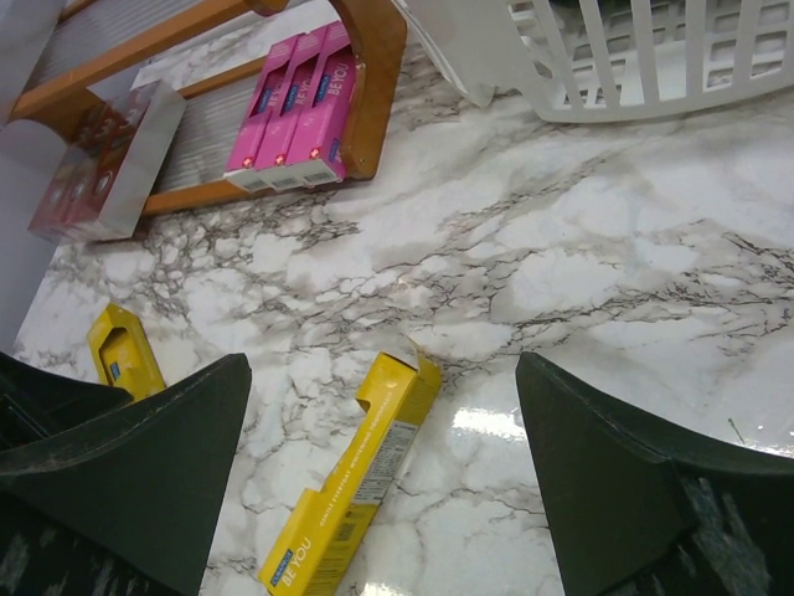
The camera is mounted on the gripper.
Prompt: The gripper tips — how far from the yellow carton at (315, 546) in millimetres?
Response: 184

Prompt: So is the pink carton at (241, 174) left of the fingers, or right of them?
Response: left

Prompt: Is the basket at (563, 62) further left than the gripper is?
Response: nope

Prompt: Project the fingertip-to-basket vector onto the approach axis: how long is it in millimetres?
Response: 198

